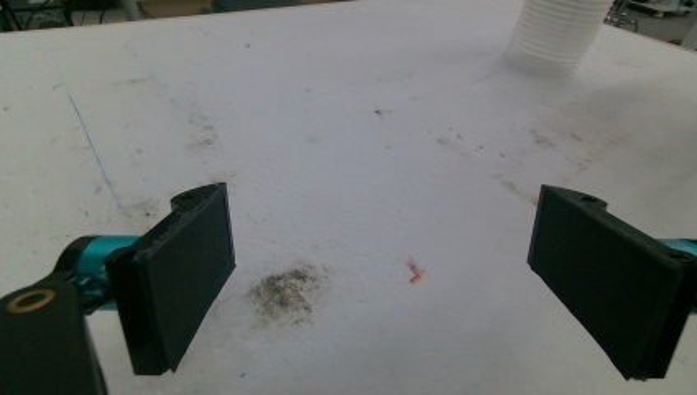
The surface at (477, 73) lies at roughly 33.3 centimeters from the camera.
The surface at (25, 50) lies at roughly 27.2 centimeters from the camera.
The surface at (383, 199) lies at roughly 18.6 centimeters from the camera.
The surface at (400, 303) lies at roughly 14.0 centimeters from the camera.
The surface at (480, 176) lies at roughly 21.0 centimeters from the camera.
